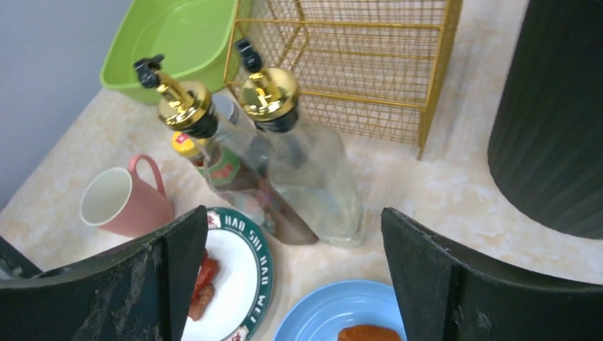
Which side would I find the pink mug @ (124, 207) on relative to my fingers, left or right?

left

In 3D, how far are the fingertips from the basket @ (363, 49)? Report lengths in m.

roughly 0.45 m

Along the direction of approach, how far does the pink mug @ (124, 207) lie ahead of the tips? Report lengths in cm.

roughly 13 cm

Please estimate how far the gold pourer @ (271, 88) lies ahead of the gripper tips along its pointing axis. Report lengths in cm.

roughly 6 cm

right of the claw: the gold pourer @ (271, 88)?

no

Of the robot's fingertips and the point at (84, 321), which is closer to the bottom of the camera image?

the point at (84, 321)

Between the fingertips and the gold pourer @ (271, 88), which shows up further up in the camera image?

the gold pourer @ (271, 88)

